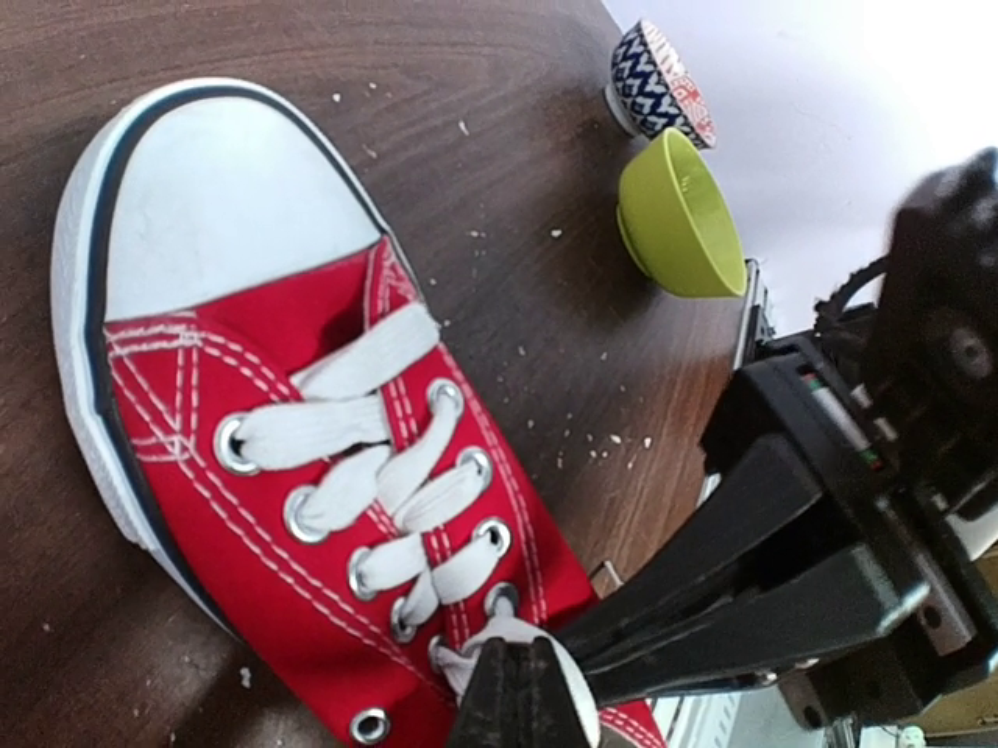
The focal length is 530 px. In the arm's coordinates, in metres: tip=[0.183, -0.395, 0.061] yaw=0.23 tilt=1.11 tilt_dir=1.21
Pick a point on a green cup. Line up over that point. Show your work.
Green cup: pixel (674, 217)
Where the gripper would land: (462, 656)
Gap right in the picture ≈ 0.129 m
Gap up in the picture ≈ 0.201 m
Picture right, in the arm's axes = (cos(yaw), sin(yaw)) = (cos(0.23), sin(0.23)) = (0.974, 0.228)
Picture up, in the arm's axes = (-sin(yaw), cos(yaw)) = (-0.228, 0.974)
Move = gap right × picture right + gap up × picture up = 0.129 × (0.974, 0.228) + 0.201 × (-0.228, 0.974) = (0.080, 0.225) m
Goal = tip + move = (0.183, -0.395) + (0.080, 0.225) = (0.263, -0.170) m
Length of the move = √(0.080² + 0.225²) = 0.239 m
Lined up already (within 0.02 m)? 0.239 ≥ 0.02, so no
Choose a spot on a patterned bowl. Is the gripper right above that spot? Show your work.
Patterned bowl: pixel (652, 94)
Where the gripper would land: (462, 656)
Gap right in the picture ≈ 0.137 m
Gap up in the picture ≈ 0.323 m
Picture right, in the arm's axes = (cos(yaw), sin(yaw)) = (cos(0.23), sin(0.23)) = (0.974, 0.228)
Picture up, in the arm's axes = (-sin(yaw), cos(yaw)) = (-0.228, 0.974)
Move = gap right × picture right + gap up × picture up = 0.137 × (0.974, 0.228) + 0.323 × (-0.228, 0.974) = (0.060, 0.346) m
Goal = tip + move = (0.183, -0.395) + (0.060, 0.346) = (0.243, -0.049) m
Length of the move = √(0.060² + 0.346²) = 0.351 m
Lined up (within 0.02 m)? 0.351 ≥ 0.02, so no
